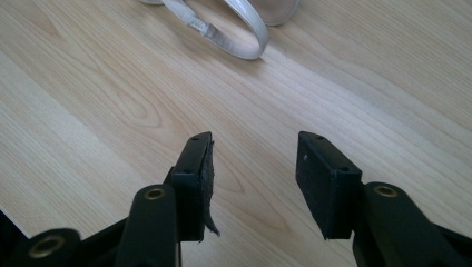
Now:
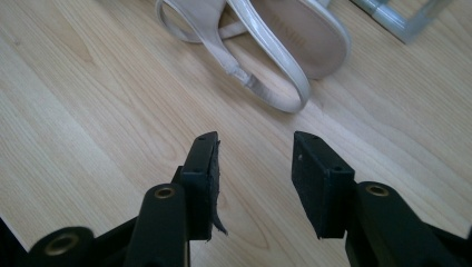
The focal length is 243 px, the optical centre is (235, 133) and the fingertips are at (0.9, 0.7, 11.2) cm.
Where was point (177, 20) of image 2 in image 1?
out of view
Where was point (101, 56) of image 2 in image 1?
[66, 27]
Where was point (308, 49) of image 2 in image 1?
out of view
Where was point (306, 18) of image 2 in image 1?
out of view
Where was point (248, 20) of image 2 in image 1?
out of view
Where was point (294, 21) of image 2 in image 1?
out of view
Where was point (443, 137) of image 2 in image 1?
[405, 67]
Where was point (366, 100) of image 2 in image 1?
[328, 41]
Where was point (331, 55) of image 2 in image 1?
out of view
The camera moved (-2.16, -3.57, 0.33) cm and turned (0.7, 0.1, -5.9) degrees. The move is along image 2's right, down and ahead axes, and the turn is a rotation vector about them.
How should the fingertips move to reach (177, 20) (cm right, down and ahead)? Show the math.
In image 1: out of view, so can't triangulate
Depth by eye ≈ 19.9 cm
Right of the camera = (x - centre x) × depth / focal length = (177 - 235) × 19.9 / 243 = -4.7 cm
Down from the camera = (y - centre y) × depth / focal length = (20 - 133) × 19.9 / 243 = -9.3 cm
From the fingertips = (right, down, depth) - fingertips = (-4.7, -9.3, 19.9) - (0.9, 0.7, 11.2) = (-5.6, -10.0, 8.7) cm
Would the fingertips close on that exact spot? no
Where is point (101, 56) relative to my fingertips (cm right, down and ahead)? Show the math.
In image 1: (66, 27)
Lens distortion: small
With the camera's turn undone = (66, 27) rotated by (-0.7, -0.1, 5.9) degrees = (78, 14)
Shift in y = 14 - 56 = -42 px
Pixels from centre = 14 - 133 = -119 px
Depth = (focal length × move down - pixels from centre × move ahead) / shift = (243 × (-3.57) - (-119) × 0.33) / (-42) = (-867.51 - (-39.27)) / (-42) = -828.24 / (-42) = 19.7 cm
Right of the camera = (x - centre x) × depth / focal length = (101 - 235) × 19.7 / 243 = -10.9 cm
Down from the camera = (y - centre y) × depth / focal length = (56 - 133) × 19.7 / 243 = -6.2 cm
From the fingertips = (right, down, depth) - fingertips = (-10.9, -6.2, 19.7) - (0.9, 0.7, 11.2) = (-11.8, -6.9, 8.5) cm
Would the fingertips close on that exact spot? no
